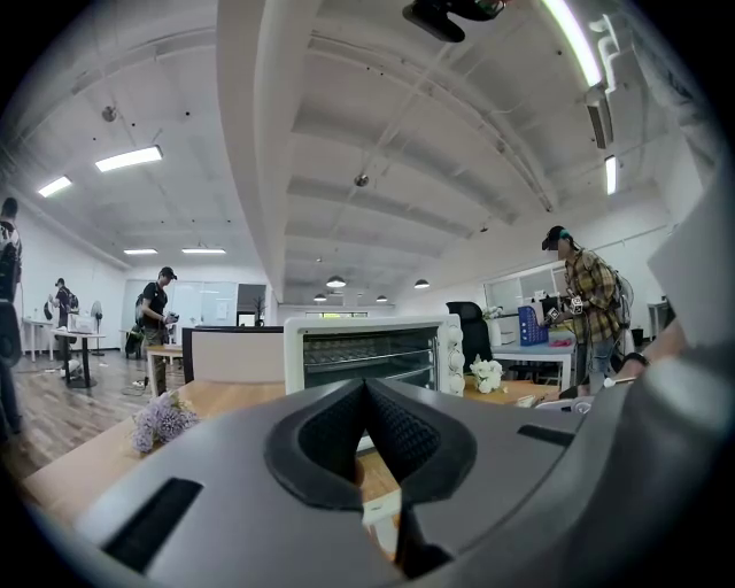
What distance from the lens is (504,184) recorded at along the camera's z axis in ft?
8.87

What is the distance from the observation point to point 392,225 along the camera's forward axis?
4662 millimetres

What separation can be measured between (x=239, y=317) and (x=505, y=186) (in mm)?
7417

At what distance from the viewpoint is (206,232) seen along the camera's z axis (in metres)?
3.64

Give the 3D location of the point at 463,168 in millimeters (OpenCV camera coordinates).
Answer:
(1837, -2345, 2500)

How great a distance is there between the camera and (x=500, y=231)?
4.39 m

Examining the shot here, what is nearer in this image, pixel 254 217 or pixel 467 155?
pixel 254 217

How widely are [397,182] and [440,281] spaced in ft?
13.64

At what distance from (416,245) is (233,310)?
19.988 ft

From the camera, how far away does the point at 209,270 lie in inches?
159.11

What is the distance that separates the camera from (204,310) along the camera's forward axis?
3.83 meters

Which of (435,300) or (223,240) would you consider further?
(435,300)

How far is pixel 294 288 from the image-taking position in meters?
5.99

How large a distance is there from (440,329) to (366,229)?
4813 millimetres

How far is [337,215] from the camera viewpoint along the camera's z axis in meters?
4.08

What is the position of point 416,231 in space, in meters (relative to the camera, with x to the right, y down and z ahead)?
(1.613, -1.961, 4.971)

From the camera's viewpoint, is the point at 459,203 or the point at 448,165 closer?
the point at 448,165

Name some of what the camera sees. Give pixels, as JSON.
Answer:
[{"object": "table", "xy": [554, 351]}, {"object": "oven", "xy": [368, 355]}]
